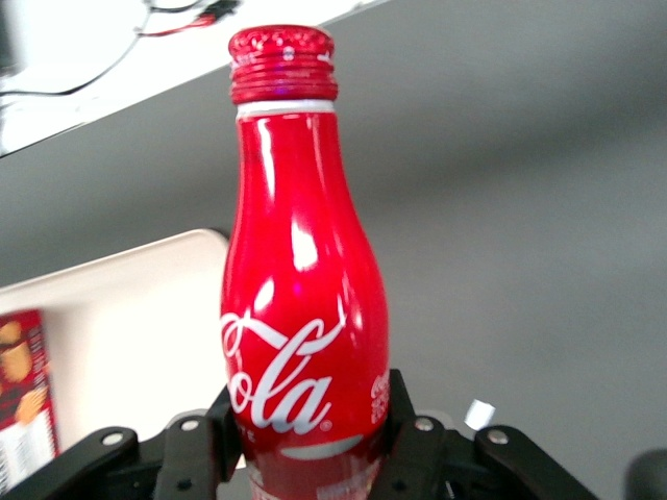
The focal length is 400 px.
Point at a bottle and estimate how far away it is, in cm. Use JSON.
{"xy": [304, 320], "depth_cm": 10.1}
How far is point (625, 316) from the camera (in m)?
0.383
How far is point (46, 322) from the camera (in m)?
0.469
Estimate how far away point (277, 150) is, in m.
0.099
